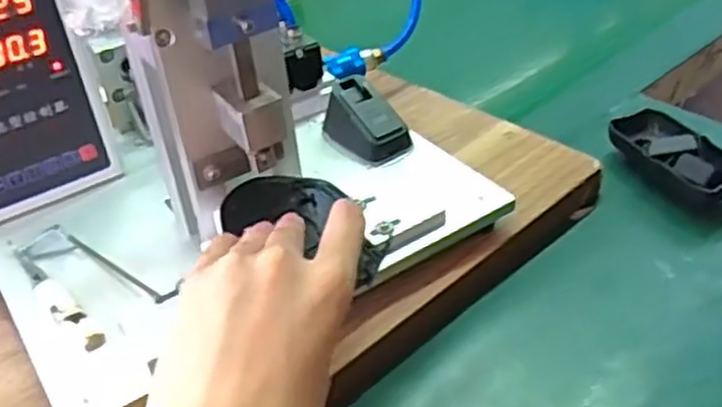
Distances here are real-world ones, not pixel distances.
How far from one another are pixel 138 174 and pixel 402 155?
7.59 inches

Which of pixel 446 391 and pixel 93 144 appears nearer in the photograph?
pixel 446 391

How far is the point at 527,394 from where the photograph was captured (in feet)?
1.436

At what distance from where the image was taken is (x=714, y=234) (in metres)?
0.535

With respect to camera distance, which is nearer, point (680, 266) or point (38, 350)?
point (38, 350)

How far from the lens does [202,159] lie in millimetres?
433

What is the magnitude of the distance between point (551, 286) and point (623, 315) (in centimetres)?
4.8

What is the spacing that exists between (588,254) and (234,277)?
0.978 ft

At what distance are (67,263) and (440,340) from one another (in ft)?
0.781

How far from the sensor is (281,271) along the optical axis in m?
0.327

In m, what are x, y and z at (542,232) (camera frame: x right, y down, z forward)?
(0.125, 0.020, 0.532)

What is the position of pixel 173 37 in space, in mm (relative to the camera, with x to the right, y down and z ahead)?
(-96, -85, 395)

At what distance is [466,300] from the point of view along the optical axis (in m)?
0.487

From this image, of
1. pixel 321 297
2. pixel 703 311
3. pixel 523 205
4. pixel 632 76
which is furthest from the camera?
pixel 632 76

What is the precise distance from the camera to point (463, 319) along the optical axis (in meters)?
0.480

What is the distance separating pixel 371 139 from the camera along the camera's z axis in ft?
1.772

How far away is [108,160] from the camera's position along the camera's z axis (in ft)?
1.819

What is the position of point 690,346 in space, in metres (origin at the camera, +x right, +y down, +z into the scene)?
(0.198, 0.086, 0.465)

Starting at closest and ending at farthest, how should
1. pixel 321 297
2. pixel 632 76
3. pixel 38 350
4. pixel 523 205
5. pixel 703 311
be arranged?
pixel 321 297
pixel 38 350
pixel 703 311
pixel 523 205
pixel 632 76

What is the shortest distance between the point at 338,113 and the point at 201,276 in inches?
10.07

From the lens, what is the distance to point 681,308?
48.5cm

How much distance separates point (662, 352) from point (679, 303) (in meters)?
0.041

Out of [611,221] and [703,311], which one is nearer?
[703,311]
